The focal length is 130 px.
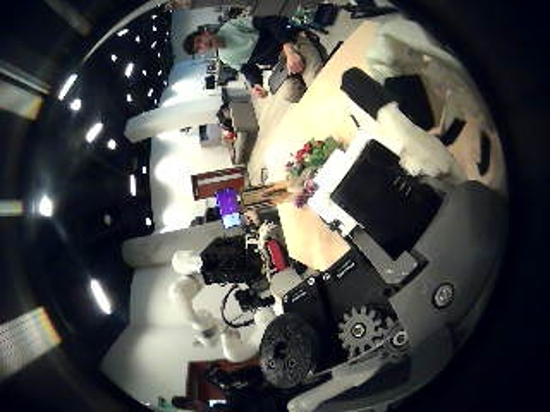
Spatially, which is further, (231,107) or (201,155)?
(201,155)

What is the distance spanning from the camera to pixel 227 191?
211.7 cm

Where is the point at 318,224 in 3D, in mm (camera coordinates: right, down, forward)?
(203, 90, 541)

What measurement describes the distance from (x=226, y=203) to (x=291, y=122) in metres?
1.87

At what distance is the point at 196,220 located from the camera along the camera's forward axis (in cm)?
332.1

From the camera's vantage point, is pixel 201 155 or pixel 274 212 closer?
pixel 274 212

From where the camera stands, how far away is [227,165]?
428.9 centimetres

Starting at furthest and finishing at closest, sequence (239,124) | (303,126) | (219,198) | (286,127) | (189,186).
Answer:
(189,186) → (239,124) → (219,198) → (286,127) → (303,126)

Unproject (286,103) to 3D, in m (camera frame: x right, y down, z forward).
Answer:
(0.212, -1.480, 1.637)

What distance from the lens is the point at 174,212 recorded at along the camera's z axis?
3619mm

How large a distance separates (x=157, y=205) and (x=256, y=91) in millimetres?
4666

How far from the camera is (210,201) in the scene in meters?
4.06

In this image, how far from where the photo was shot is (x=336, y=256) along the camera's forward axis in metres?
0.47

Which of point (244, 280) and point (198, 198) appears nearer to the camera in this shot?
point (244, 280)

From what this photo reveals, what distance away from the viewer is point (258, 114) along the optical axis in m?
2.63

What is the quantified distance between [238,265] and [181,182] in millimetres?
4621

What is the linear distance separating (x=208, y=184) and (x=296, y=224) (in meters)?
4.09

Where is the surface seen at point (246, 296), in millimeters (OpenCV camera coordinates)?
(-64, 235, 282)

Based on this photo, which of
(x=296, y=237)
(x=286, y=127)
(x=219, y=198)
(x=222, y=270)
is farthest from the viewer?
(x=219, y=198)

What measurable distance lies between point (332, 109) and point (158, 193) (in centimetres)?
504.0

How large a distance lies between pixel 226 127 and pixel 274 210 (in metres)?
2.30

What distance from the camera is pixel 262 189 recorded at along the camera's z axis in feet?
1.73

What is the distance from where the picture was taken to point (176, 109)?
240.3 cm
